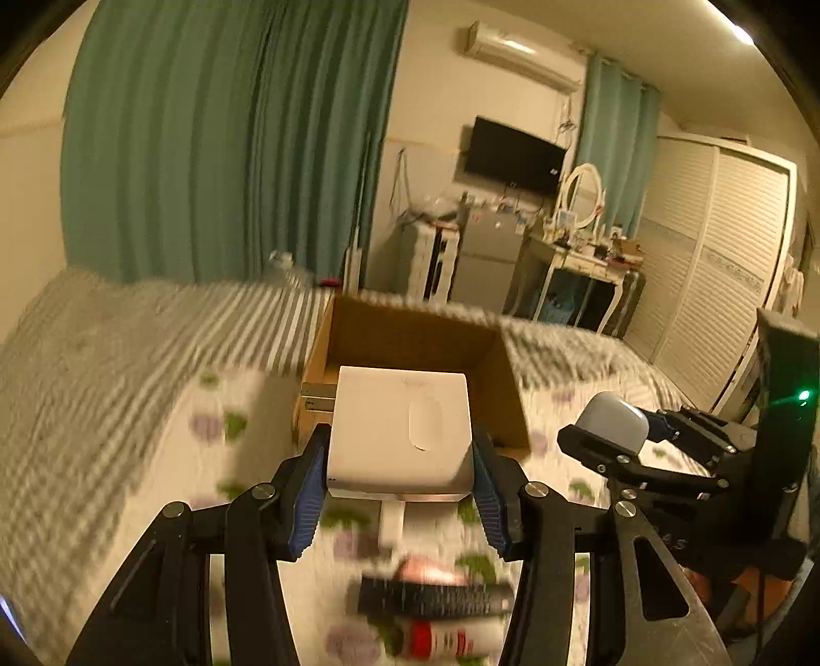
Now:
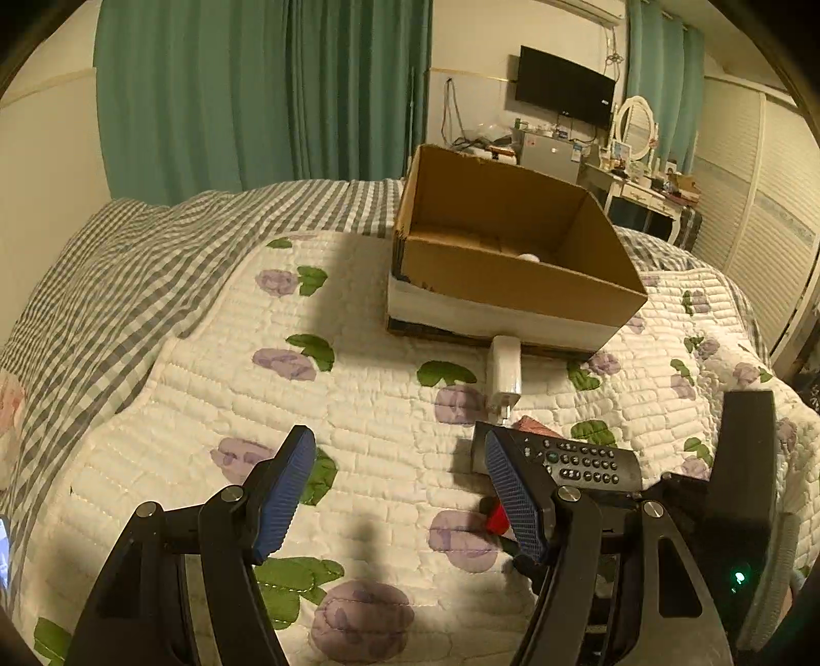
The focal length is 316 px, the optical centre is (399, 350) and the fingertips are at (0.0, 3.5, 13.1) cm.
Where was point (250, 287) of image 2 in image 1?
[185, 432]
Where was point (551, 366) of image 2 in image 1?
[443, 504]
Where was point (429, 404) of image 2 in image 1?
[328, 545]
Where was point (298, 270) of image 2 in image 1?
[224, 413]
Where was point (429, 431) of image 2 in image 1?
[327, 568]
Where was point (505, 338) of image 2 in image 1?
[390, 500]
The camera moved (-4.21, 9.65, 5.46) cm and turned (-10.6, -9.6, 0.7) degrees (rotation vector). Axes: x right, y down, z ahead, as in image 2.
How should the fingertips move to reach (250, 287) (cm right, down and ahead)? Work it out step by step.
Match in image 1: (185, 432)
Lens distortion: too large to triangulate
Depth by eye ~ 27.7 cm
Right of the camera ~ -14.3 cm
Down from the camera ~ -6.1 cm
Offset = (right, down, depth) - fingertips = (-14.3, -6.1, 27.7) - (0.0, 3.5, 13.1) = (-14.3, -9.6, 14.6) cm
Between the fingers? no
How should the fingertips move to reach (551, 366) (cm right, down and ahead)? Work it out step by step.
Match in image 1: (443, 504)
Lens distortion: too large to triangulate
Depth by eye ~ 28.1 cm
Right of the camera ~ 14.8 cm
Down from the camera ~ 1.5 cm
Offset = (right, down, depth) - fingertips = (14.8, 1.5, 28.1) - (0.0, 3.5, 13.1) = (14.8, -2.0, 15.0) cm
Between the fingers? no
